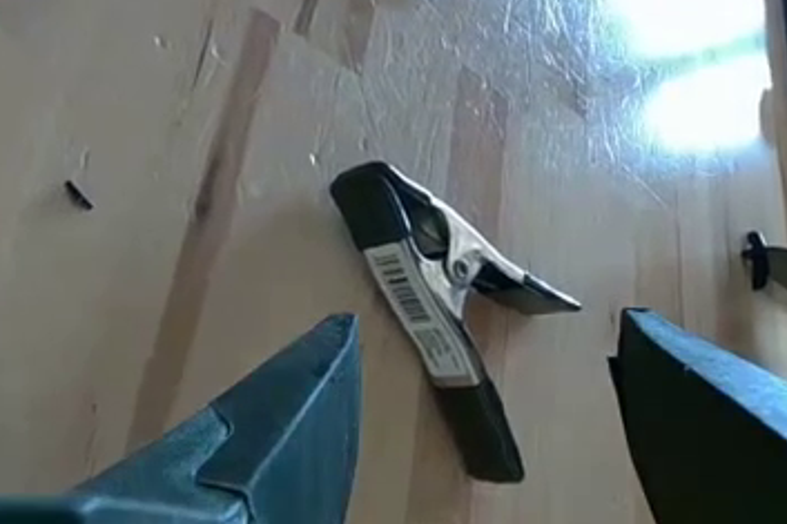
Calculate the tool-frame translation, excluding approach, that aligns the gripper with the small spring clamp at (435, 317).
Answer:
Move the gripper 7 mm to the left and 46 mm down.
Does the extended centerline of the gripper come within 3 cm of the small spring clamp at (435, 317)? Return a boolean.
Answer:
False
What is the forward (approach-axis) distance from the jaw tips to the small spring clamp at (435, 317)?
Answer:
It's 93 mm.
